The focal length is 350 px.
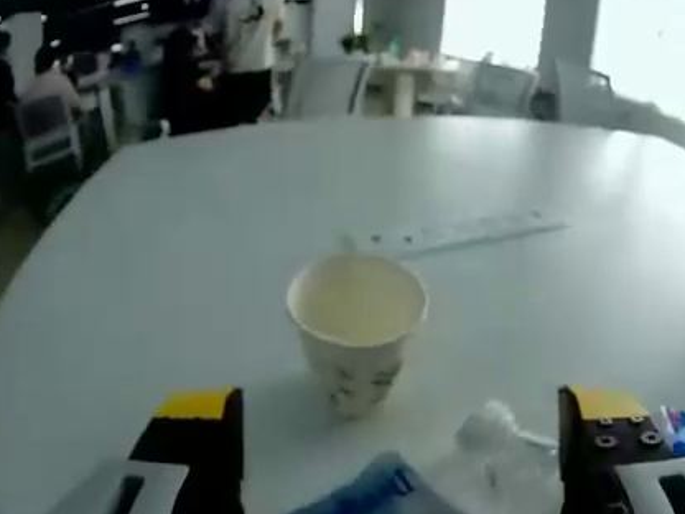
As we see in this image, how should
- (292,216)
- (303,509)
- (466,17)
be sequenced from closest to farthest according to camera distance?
(303,509), (292,216), (466,17)

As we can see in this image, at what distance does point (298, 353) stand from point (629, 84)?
8.899 feet

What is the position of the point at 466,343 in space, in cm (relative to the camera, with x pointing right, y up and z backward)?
(9.2, -6.6, -24.5)

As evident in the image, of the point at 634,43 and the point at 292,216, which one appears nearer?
the point at 292,216

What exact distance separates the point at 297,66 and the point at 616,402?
134.6cm

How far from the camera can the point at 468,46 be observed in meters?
3.243

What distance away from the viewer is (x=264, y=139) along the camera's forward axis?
27.38 inches

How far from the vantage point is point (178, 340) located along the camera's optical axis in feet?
0.823

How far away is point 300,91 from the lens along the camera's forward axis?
4.413ft

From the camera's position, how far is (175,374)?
8.79 inches

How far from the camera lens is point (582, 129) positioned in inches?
38.78

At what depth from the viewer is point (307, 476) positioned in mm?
167

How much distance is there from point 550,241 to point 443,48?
428.6 centimetres

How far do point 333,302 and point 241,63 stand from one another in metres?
2.284

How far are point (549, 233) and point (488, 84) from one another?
226.1 cm

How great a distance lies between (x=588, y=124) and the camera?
1100mm

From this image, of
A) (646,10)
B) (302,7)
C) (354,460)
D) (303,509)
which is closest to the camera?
(303,509)

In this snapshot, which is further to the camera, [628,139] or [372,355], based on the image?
[628,139]

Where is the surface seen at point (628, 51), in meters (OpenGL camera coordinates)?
(1.934, 1.451, -1.503)

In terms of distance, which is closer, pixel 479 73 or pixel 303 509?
pixel 303 509

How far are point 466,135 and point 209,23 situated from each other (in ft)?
7.201

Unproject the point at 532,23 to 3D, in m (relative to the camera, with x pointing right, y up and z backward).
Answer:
(1.654, 2.150, -2.319)

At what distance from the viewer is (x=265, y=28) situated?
190.5 cm
